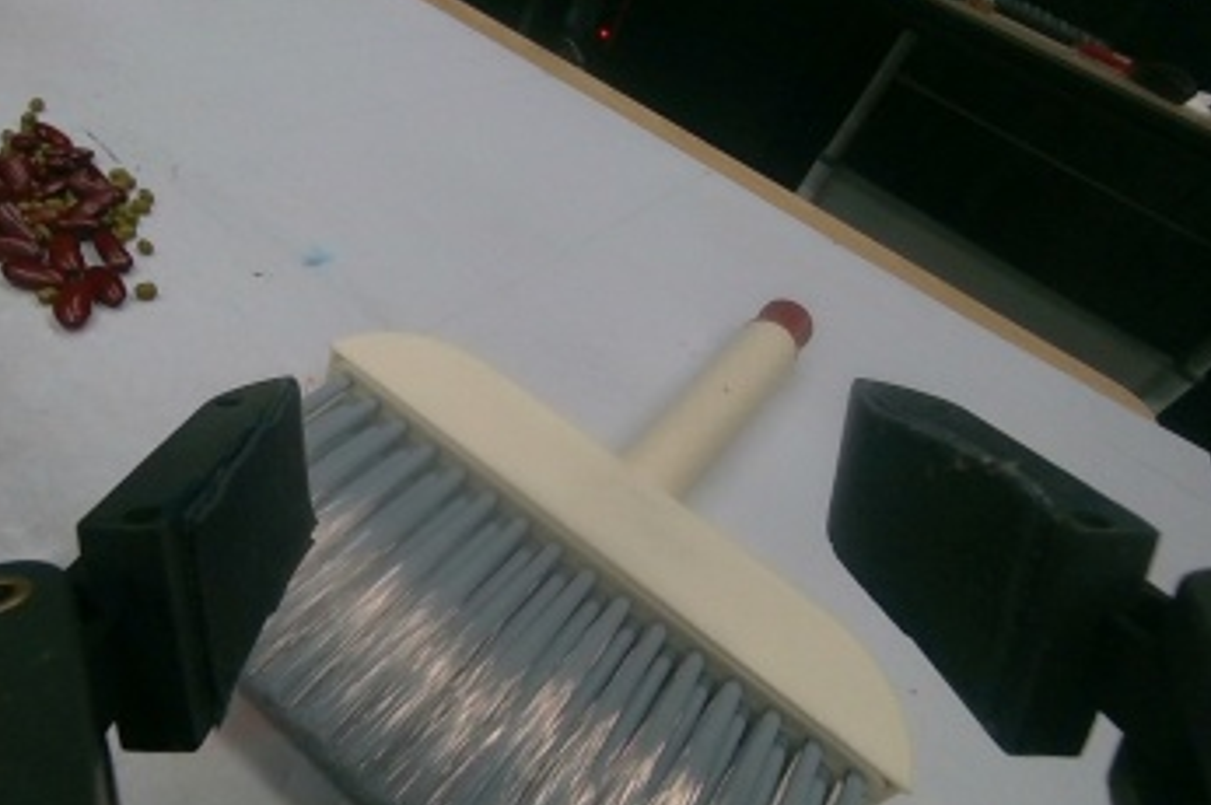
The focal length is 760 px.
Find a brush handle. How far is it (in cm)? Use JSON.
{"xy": [677, 446], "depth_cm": 22.8}
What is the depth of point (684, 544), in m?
0.180
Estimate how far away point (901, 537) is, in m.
0.085
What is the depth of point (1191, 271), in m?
1.341
